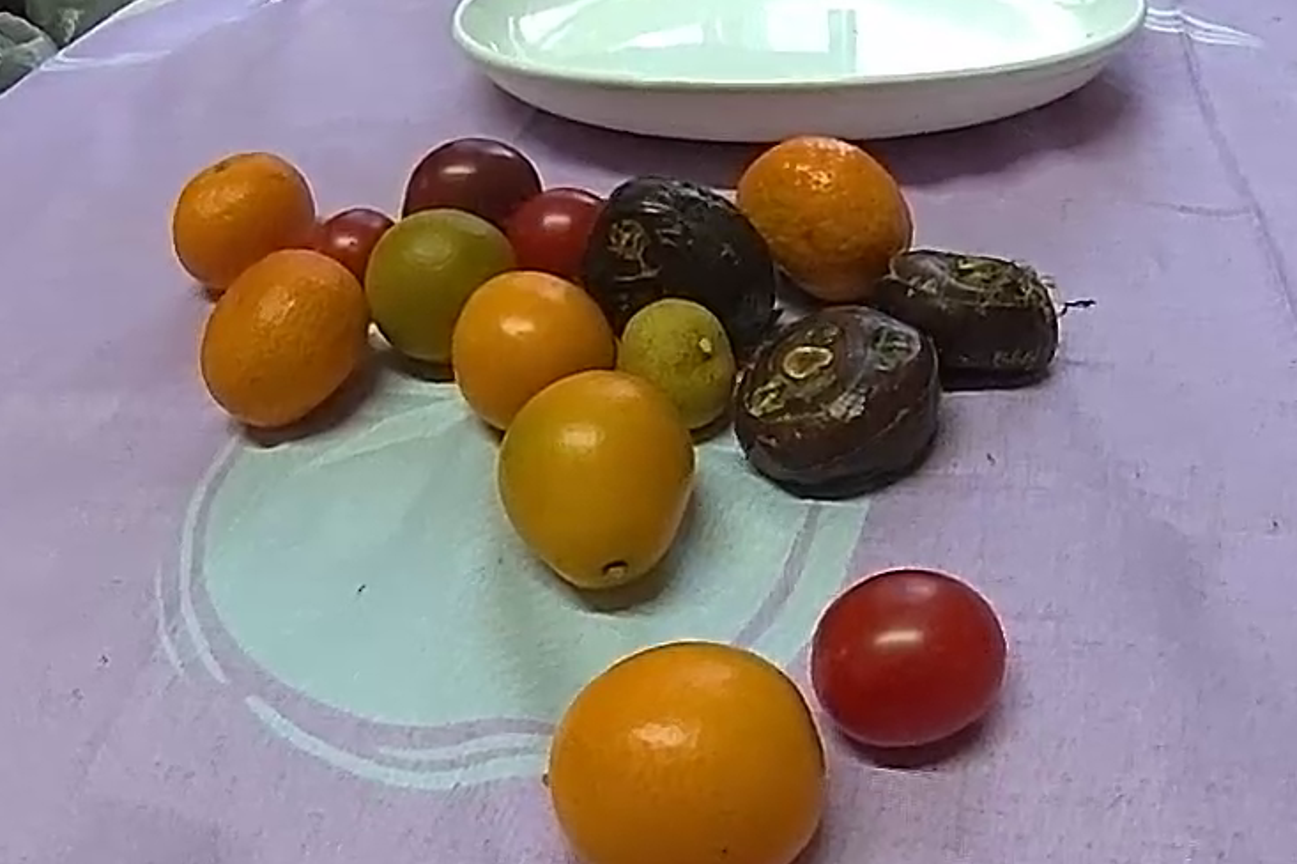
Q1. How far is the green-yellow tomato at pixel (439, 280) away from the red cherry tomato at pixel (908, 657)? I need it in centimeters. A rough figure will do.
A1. 15 centimeters

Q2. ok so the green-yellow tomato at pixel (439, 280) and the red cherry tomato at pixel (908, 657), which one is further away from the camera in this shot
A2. the green-yellow tomato

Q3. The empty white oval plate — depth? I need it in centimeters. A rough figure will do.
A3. 28 centimeters

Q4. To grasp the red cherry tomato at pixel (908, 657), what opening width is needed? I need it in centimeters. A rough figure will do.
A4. 3 centimeters

